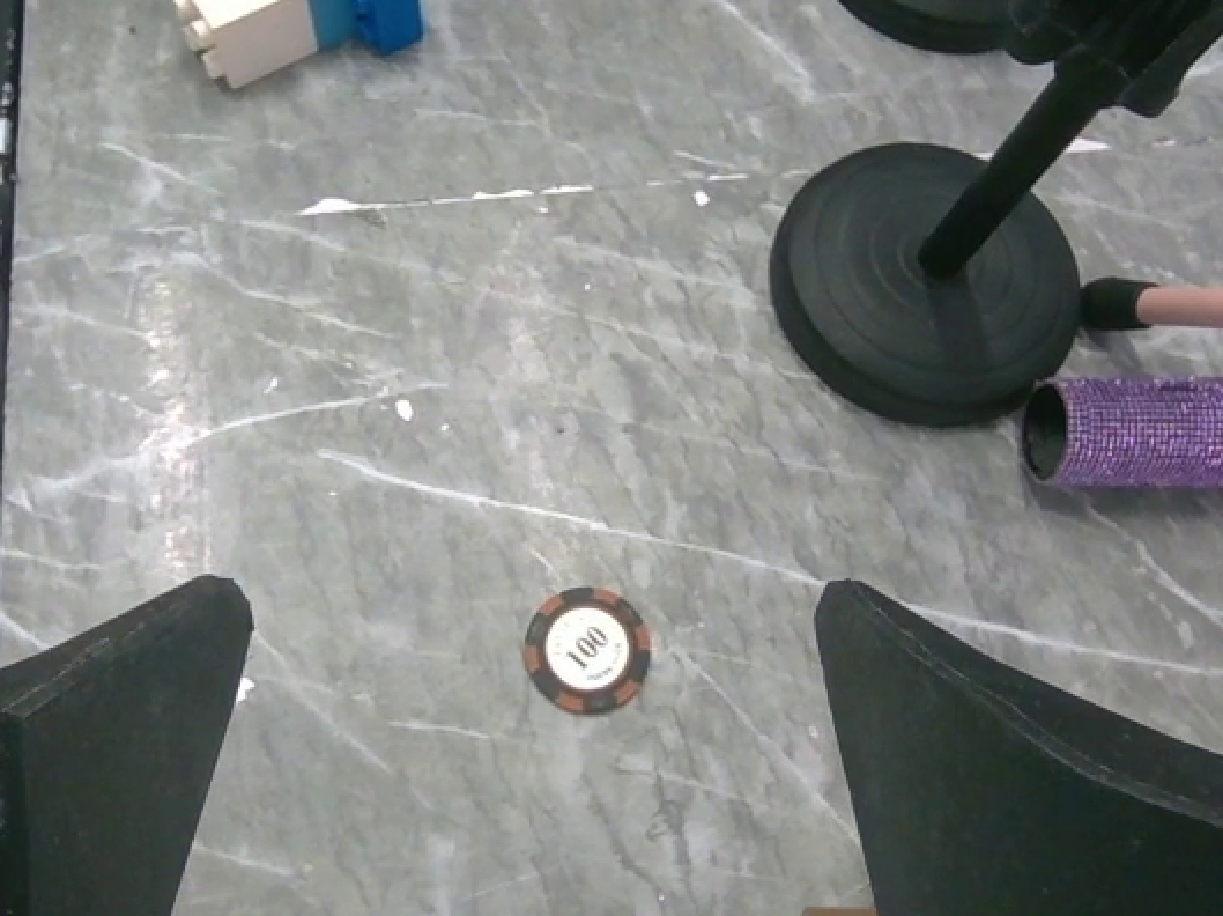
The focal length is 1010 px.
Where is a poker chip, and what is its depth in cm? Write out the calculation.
Position in the image: (588, 641)
Endpoints: (523, 651), (650, 651)
Size in pixels = 650 - 523 = 127 px
Physical size: about 4.1 cm
Distance from the camera = focal length * physical size / size in pixels = 1010 * 4.1 / 127 = 32.6 cm
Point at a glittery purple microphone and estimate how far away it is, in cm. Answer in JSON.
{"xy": [1117, 433], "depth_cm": 32.7}
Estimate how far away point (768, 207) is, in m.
0.388
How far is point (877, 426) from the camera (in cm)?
35.8
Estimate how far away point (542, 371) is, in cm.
35.6
